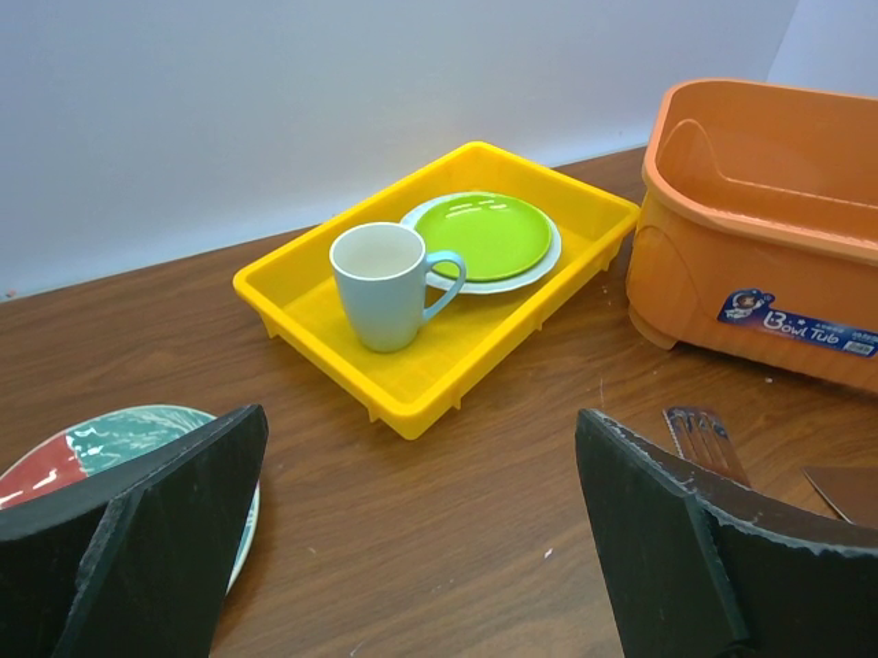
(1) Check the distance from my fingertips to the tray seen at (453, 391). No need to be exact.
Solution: 30 centimetres.
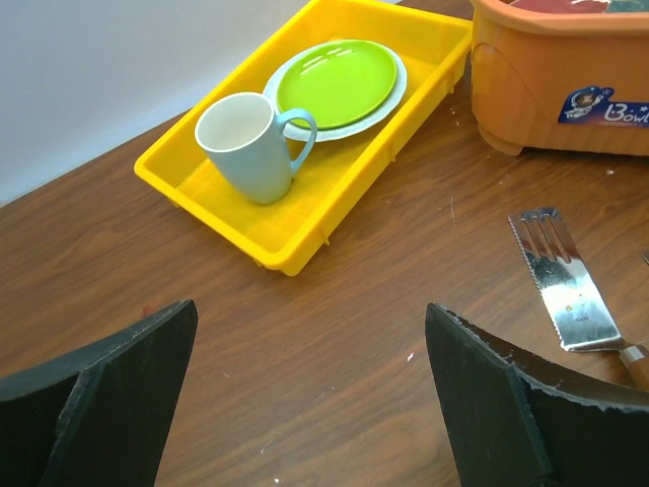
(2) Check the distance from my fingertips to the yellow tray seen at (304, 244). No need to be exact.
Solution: 23 centimetres.
